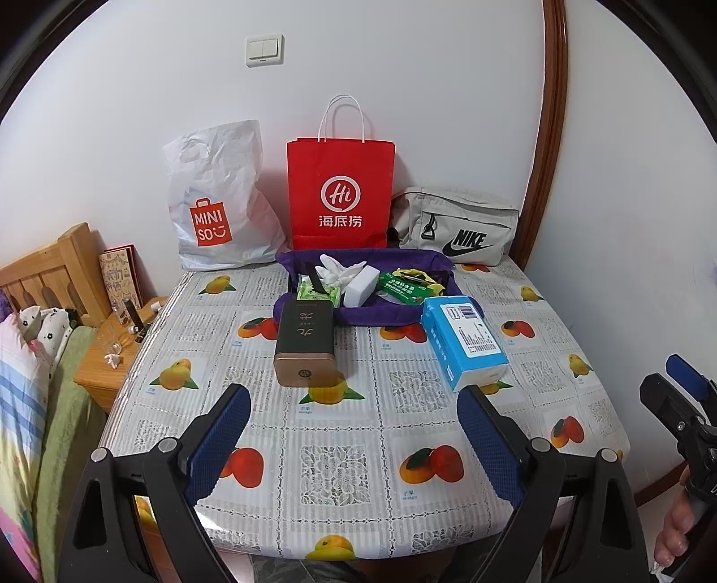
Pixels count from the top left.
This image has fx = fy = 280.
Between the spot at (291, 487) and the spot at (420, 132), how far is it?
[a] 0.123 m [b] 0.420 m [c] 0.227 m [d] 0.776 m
d
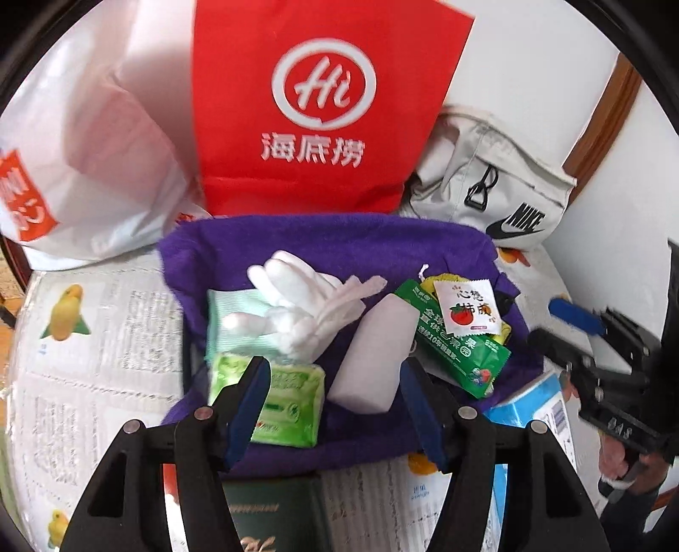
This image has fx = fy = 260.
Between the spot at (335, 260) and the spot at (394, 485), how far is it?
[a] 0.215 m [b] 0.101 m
a
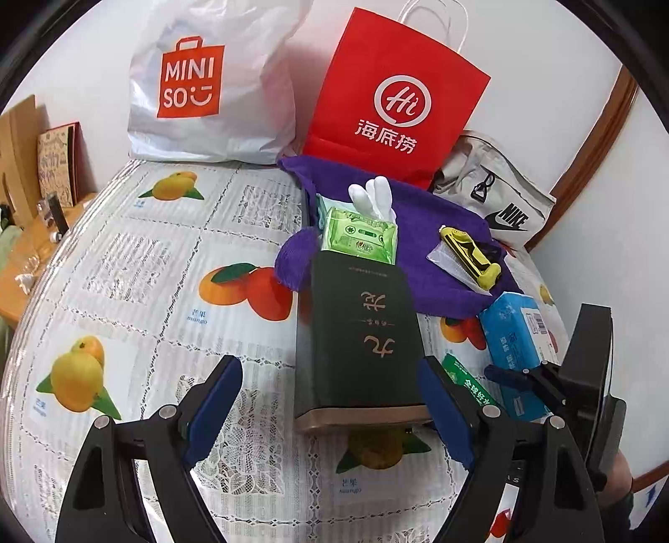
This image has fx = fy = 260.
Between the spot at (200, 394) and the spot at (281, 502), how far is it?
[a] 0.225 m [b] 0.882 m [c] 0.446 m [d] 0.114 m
d
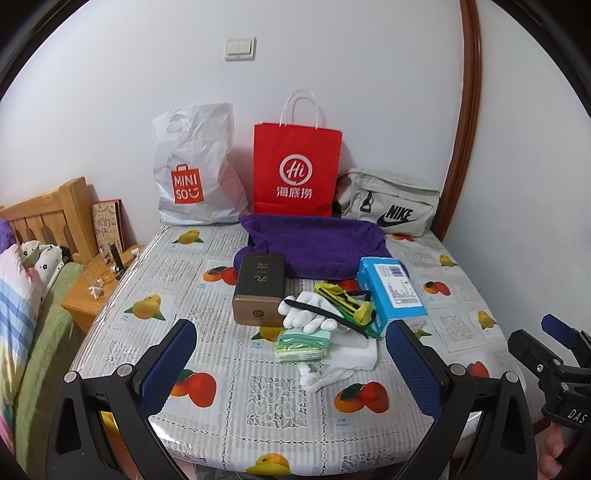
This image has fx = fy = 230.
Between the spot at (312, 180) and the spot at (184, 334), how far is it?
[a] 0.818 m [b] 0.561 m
b
